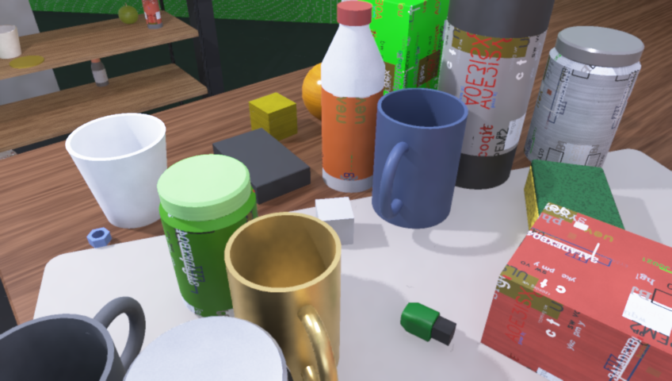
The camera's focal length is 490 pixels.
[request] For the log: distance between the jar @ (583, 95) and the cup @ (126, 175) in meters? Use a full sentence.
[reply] In the real scene, the jar @ (583, 95) and the cup @ (126, 175) are separated by 0.416 meters, point to point.
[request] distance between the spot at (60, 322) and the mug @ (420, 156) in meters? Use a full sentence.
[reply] The segment joining the spot at (60, 322) and the mug @ (420, 156) has a length of 0.277 meters.
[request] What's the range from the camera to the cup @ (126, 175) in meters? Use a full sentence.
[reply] Relative to the camera, the cup @ (126, 175) sits at a depth of 0.411 meters.
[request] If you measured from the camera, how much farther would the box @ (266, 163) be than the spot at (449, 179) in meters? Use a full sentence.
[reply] Behind the spot at (449, 179), at a greater camera distance, sits the box @ (266, 163), by 0.071 meters.
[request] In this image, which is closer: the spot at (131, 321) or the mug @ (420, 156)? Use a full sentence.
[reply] Of the spot at (131, 321) and the mug @ (420, 156), the lower depth value goes to the spot at (131, 321).
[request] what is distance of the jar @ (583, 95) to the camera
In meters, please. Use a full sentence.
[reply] The image puts the jar @ (583, 95) at a depth of 0.461 meters.
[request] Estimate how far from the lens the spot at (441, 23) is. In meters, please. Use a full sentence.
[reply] The distance from the camera to the spot at (441, 23) is 0.525 meters.
